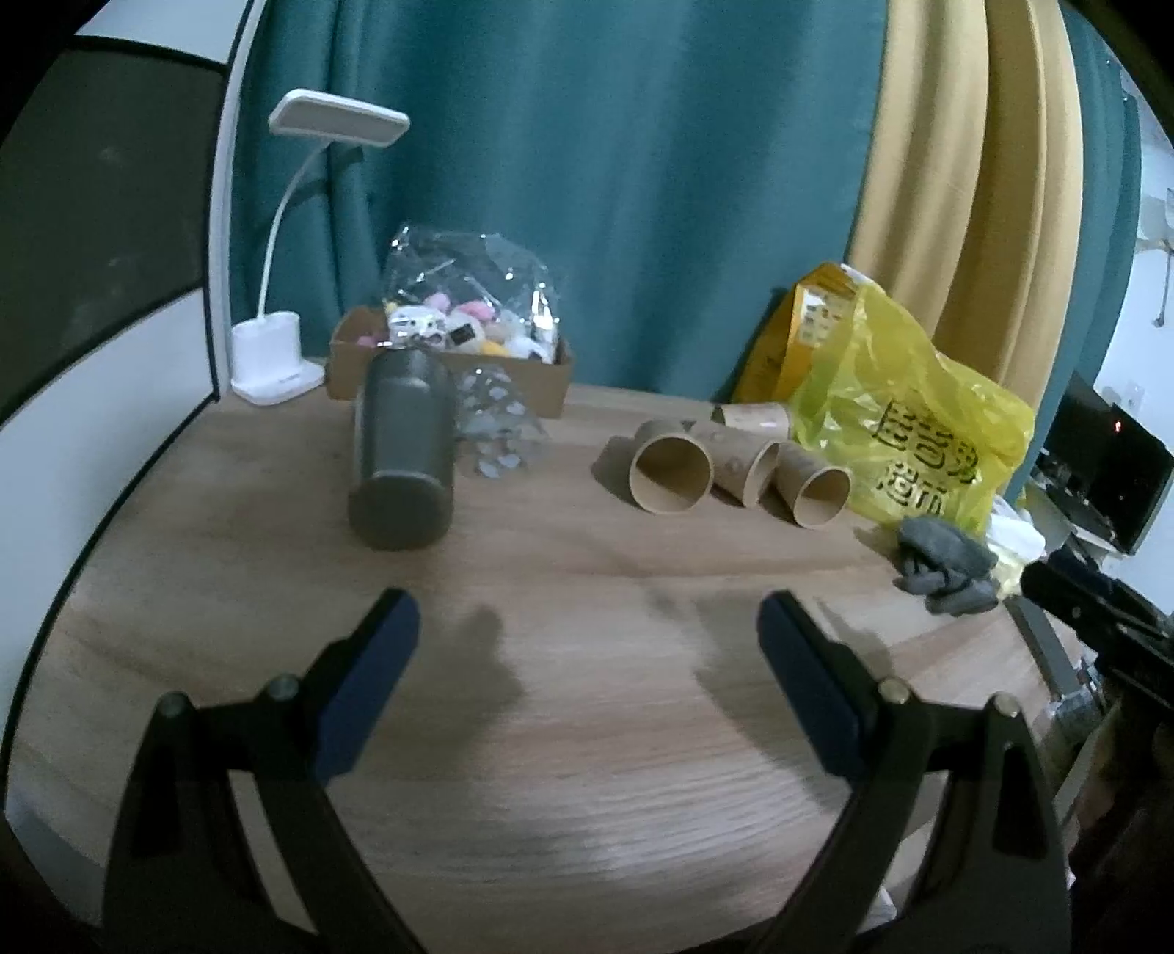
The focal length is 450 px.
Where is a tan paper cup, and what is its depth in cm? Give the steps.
Position in the image: (670, 475)
Edges: (671, 421), (671, 513)
Span in the image = 513 - 421 = 92 px
True span: about 8.2 cm
Distance = focal length * true span / span in the image = 450 * 8.2 / 92 = 40.1 cm
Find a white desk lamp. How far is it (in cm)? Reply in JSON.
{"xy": [271, 372], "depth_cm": 40.2}
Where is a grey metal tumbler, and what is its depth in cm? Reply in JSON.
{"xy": [405, 405], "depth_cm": 29.0}
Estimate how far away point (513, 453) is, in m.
0.380
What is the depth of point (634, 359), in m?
0.612
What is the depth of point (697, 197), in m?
0.475
